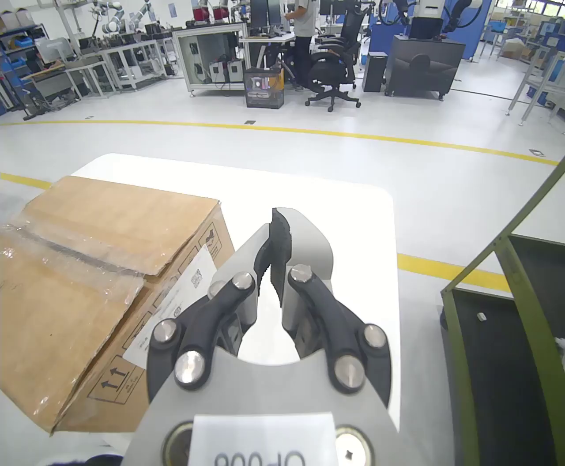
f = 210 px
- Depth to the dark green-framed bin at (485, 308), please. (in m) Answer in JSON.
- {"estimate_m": 0.75}
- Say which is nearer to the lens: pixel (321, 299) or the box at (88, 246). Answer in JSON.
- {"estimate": "pixel (321, 299)"}
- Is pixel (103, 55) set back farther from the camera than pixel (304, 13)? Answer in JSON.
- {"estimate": true}
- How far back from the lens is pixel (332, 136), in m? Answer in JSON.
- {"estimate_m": 2.07}
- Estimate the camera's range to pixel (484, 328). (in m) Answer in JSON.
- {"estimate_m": 0.70}
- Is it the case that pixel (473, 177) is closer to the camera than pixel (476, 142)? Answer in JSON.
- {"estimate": true}
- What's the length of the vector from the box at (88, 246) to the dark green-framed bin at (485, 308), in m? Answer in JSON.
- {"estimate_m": 1.18}
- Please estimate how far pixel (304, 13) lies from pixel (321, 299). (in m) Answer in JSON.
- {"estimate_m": 3.63}
